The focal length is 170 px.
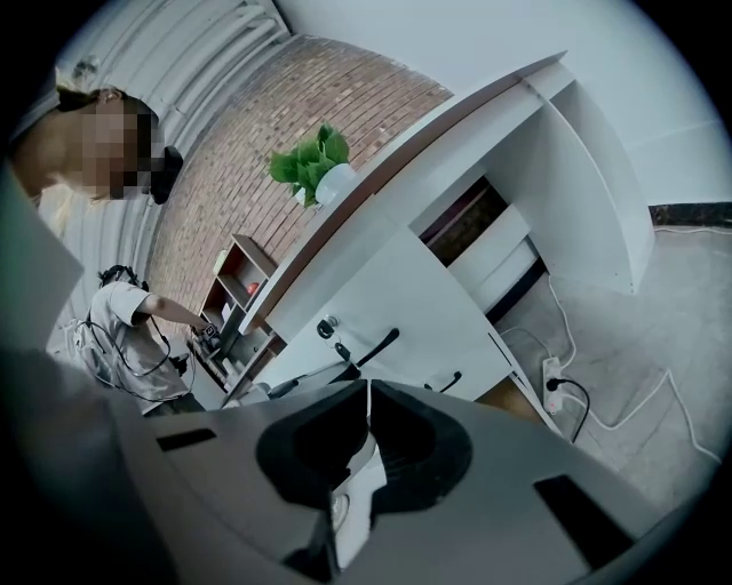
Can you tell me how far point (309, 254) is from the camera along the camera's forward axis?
267 millimetres

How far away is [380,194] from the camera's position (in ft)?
0.88

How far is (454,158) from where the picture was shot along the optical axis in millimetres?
240

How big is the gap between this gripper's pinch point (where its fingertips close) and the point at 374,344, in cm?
21.1

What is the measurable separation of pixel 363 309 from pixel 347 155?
0.35 m

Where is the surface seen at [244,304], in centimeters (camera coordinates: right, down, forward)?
(-68.7, 7.6, 82.8)

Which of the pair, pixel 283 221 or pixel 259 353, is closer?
pixel 259 353

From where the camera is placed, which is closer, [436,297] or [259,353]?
[436,297]

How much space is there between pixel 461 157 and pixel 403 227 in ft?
0.58

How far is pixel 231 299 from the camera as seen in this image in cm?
93.8

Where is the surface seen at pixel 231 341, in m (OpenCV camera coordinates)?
(-0.972, 0.357, 1.007)

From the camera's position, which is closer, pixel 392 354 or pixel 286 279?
pixel 286 279

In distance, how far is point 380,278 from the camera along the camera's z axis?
0.28 metres

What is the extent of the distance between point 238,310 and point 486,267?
1.29m

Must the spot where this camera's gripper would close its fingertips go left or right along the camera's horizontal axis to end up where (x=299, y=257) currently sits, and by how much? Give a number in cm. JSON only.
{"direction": "left", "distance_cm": 9.7}

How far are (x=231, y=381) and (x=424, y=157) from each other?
1.11 m

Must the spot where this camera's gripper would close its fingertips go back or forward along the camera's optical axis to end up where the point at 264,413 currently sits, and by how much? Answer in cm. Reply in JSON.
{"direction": "back", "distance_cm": 5.1}

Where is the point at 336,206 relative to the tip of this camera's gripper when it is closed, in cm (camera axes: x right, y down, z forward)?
(-3.5, -16.3, 10.4)

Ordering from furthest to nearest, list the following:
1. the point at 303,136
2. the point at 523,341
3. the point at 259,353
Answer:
the point at 303,136 > the point at 523,341 > the point at 259,353

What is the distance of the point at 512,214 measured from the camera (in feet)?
1.88

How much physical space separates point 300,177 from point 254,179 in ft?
2.83

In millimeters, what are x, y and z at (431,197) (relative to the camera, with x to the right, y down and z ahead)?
(105, -158, 261)

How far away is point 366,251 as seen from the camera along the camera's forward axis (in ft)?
0.91

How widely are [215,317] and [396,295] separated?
1.23 metres

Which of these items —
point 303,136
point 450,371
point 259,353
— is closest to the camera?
point 450,371

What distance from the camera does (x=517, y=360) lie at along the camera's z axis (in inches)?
20.58

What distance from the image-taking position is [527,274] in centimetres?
70.6
